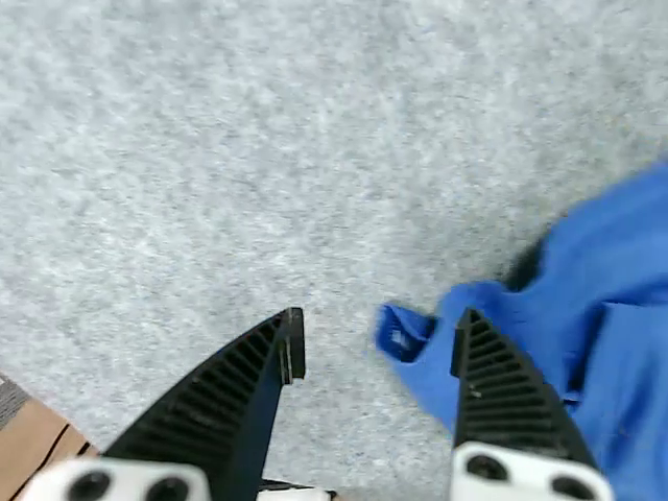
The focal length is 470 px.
1. Q: distance between the spot at pixel (244, 136) and the spot at pixel (515, 240), in mm? Answer in a sentence.
The distance is about 133 millimeters.
2. Estimate how far from the lens the spot at pixel (403, 319) is. In mm, please. Answer in a sentence.
It's 235 millimeters away.
3. Find the distance between the spot at pixel (515, 240) and the camera. In mm, please. Tell me briefly.
Somewhere near 224 millimeters.
4. Is the spot at pixel (437, 319) at a shallower depth than the spot at pixel (422, 467)?
Yes.
5. the depth at the spot at pixel (388, 286), in mm? Tell me briefly.
About 233 millimeters from the camera.
6. Need depth of the spot at pixel (244, 136) from the camera. In mm, please. Tell me briefly.
Estimated at 206 millimeters.
7. Between the spot at pixel (403, 319) and the spot at pixel (422, 467), what's the distance, in mm? Tell me briefly.
About 99 millimeters, straight-line.
8. Compute the depth of the spot at pixel (563, 86) in camera coordinates. In mm, please. Tell me briefly.
Maybe 200 millimeters.
